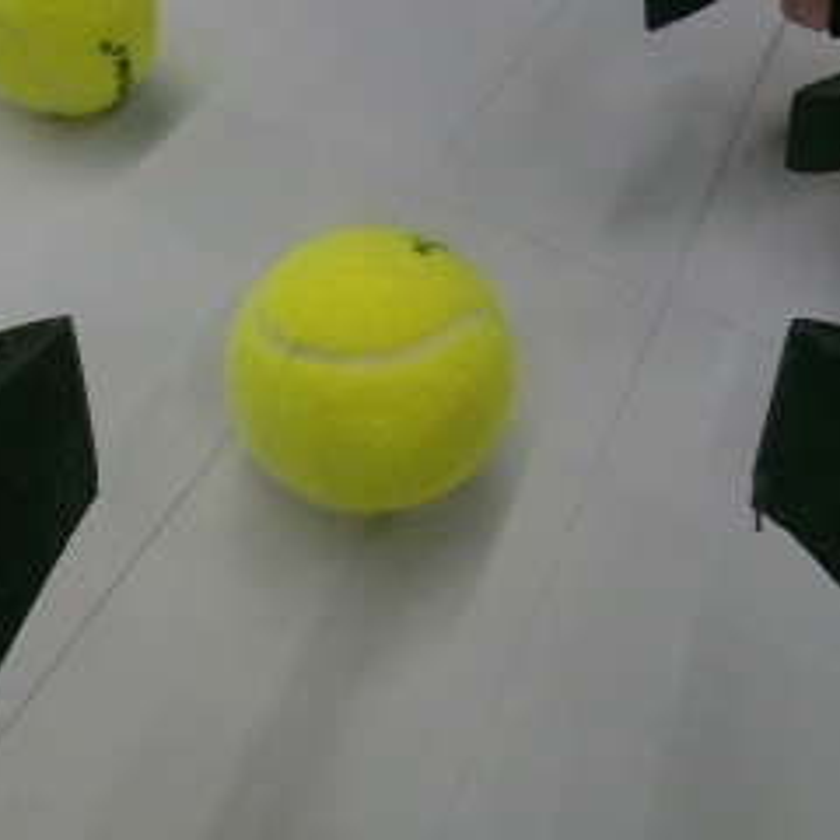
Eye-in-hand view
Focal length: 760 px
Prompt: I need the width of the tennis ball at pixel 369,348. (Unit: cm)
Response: 6.3 centimeters

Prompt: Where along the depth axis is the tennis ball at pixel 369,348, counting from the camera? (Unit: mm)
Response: 151 millimeters

